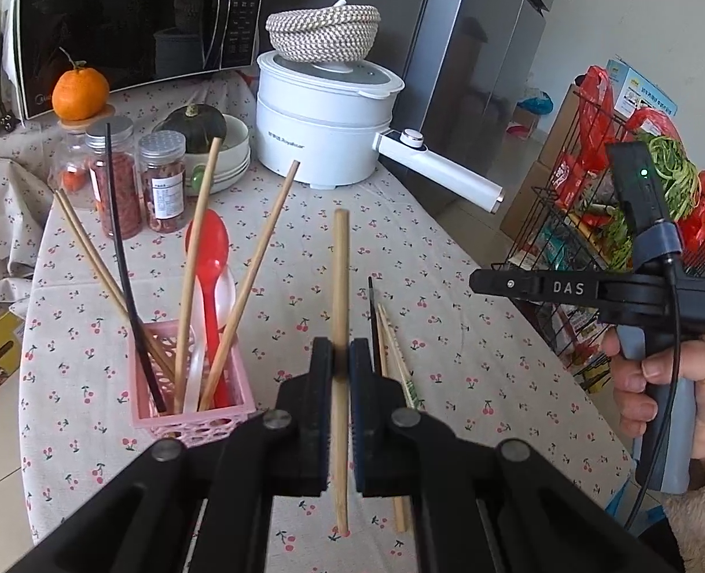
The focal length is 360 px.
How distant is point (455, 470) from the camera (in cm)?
6.3

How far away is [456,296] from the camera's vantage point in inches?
17.84

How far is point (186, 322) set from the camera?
0.649 ft

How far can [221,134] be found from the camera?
46.1cm

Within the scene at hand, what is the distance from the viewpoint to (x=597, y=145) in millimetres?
413

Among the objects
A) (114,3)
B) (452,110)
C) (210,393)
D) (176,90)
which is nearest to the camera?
(210,393)

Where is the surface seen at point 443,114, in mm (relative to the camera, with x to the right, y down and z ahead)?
(200, -367, 687)

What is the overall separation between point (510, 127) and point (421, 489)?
9.048 ft

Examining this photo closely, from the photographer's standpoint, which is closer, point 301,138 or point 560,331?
point 301,138

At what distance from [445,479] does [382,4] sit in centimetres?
75.8

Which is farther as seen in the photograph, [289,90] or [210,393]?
[289,90]

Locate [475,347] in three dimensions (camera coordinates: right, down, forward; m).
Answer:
(0.144, 0.073, 0.399)

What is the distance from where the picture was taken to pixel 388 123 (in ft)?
1.70

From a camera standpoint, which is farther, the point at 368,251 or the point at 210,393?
the point at 368,251

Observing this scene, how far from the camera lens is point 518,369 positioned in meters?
0.38

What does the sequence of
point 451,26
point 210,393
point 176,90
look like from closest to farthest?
point 210,393, point 451,26, point 176,90

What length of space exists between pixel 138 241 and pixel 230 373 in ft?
0.87

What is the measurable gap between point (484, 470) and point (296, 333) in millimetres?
308

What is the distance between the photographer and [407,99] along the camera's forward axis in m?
0.63

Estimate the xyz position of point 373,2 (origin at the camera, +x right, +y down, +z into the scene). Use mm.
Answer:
(49, -563, 544)

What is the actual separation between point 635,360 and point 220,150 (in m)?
0.49

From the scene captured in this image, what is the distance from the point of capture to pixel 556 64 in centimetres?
199.5

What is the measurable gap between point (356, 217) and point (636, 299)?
42.5 cm
